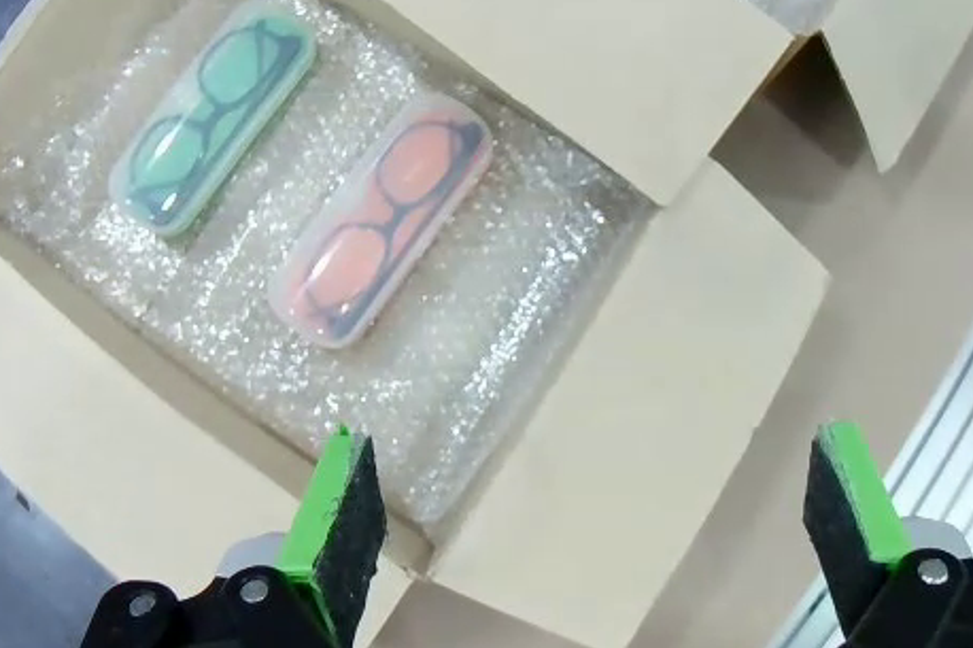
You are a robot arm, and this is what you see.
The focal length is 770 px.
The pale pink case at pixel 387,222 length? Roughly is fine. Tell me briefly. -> Somewhere around 7 in.
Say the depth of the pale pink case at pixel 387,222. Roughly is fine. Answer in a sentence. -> The pale pink case at pixel 387,222 sits about 18 in away.
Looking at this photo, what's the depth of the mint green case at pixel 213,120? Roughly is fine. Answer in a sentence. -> I'd say 17 in.
